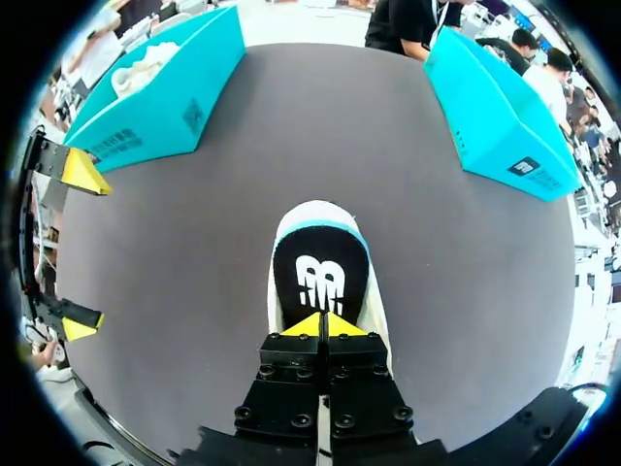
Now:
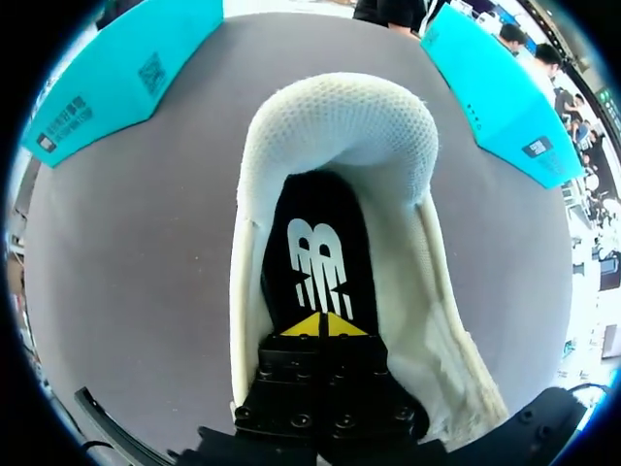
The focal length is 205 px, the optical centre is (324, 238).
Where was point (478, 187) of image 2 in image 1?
[458, 207]
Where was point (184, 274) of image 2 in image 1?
[231, 269]
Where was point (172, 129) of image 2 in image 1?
[215, 163]
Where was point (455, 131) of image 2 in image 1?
[442, 158]
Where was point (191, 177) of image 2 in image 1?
[235, 203]
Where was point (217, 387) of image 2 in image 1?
[246, 348]
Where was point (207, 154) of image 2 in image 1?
[245, 187]
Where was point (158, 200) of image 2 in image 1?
[210, 218]
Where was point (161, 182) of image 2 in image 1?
[212, 205]
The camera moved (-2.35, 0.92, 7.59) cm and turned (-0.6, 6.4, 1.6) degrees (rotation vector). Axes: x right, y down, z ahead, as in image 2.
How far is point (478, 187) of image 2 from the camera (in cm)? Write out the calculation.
In image 1: (458, 207)
Lens distortion: too large to triangulate
Depth ≈ 18.7 cm
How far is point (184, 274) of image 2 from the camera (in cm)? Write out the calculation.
In image 1: (231, 269)
Lens distortion: too large to triangulate
Depth ≈ 12.3 cm
